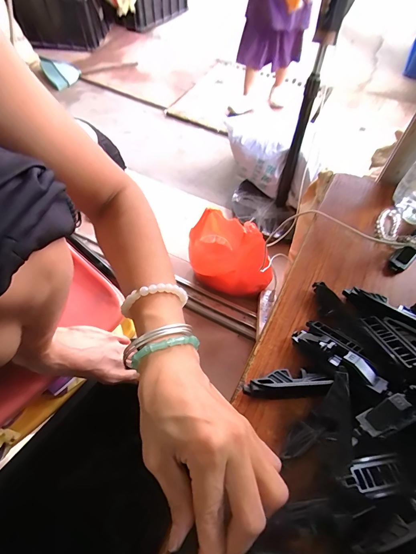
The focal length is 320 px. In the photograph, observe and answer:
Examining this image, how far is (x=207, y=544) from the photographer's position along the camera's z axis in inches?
7.07

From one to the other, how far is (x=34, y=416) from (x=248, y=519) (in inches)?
18.10

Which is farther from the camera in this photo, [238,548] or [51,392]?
[51,392]

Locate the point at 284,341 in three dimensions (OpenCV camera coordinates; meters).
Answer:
(0.069, 0.058, 0.286)

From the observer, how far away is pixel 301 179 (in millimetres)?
1056

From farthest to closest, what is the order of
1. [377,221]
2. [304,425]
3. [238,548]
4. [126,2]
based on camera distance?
[126,2], [377,221], [304,425], [238,548]

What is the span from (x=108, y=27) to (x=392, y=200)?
219.2 centimetres

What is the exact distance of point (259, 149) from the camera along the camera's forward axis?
1116 mm

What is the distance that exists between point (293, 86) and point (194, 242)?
1340 millimetres

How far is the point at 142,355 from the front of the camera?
0.769 feet

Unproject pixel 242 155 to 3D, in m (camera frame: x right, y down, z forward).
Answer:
(0.124, -0.437, 1.137)

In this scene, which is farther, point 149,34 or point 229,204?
point 149,34

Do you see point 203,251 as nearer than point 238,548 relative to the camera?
No

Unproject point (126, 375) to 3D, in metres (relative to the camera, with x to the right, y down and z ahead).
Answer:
(-0.123, 0.149, 0.479)

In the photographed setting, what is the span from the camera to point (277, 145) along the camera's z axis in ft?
3.512

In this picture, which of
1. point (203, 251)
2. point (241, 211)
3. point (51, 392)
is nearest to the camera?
point (51, 392)

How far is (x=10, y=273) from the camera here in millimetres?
156

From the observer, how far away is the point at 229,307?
37.36 inches

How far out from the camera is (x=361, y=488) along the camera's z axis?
177 mm

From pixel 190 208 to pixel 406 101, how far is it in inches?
56.60

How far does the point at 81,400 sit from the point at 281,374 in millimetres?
591

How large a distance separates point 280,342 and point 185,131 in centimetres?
150.8

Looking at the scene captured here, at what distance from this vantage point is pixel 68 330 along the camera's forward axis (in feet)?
1.562
